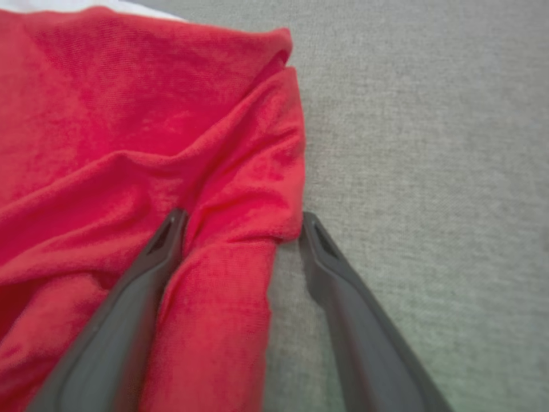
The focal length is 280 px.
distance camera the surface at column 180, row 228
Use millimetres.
I'd say 92 mm.
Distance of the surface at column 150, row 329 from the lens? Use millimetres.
Around 70 mm.
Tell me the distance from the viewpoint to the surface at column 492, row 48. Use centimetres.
The camera is 14.7 cm from the surface at column 492, row 48.
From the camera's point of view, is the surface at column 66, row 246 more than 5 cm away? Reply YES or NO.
YES
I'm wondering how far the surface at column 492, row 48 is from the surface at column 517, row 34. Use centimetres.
My estimate is 2.5 cm.
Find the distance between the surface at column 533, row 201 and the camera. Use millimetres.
Around 100 mm.
